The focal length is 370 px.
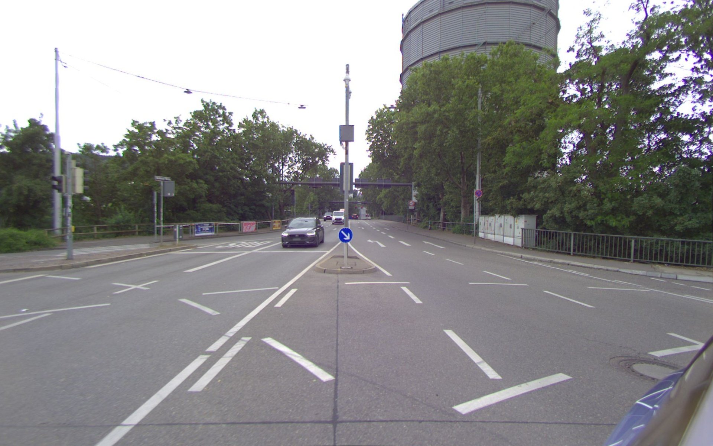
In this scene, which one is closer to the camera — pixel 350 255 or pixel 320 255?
pixel 350 255

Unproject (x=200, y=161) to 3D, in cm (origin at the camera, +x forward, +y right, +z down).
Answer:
(3807, -1558, -568)

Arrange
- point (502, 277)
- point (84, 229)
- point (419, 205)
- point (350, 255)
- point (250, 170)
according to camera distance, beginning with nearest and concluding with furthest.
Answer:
1. point (502, 277)
2. point (350, 255)
3. point (84, 229)
4. point (250, 170)
5. point (419, 205)

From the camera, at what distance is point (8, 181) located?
24.8 metres

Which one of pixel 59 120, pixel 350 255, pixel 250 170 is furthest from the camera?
pixel 250 170

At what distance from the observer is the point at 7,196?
21665mm

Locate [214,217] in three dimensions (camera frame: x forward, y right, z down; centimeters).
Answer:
(3427, -1275, -5)

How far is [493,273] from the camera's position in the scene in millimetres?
10164

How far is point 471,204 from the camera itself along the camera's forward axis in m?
30.5

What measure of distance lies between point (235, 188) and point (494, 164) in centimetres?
2865

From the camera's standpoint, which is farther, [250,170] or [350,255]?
[250,170]

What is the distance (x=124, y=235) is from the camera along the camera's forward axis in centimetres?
2571

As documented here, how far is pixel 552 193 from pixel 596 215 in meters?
1.99

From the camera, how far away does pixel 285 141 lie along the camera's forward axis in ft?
148

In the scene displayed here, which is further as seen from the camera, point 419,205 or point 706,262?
point 419,205

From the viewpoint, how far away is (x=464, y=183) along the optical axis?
3024 cm

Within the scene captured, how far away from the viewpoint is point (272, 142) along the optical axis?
43371mm

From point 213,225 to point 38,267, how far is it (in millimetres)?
18293

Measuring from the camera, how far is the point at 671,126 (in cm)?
2005

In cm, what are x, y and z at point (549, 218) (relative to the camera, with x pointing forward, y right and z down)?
(1673, 896, 0)

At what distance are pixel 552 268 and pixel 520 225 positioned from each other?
7896mm

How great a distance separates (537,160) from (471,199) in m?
10.3

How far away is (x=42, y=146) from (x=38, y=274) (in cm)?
1899
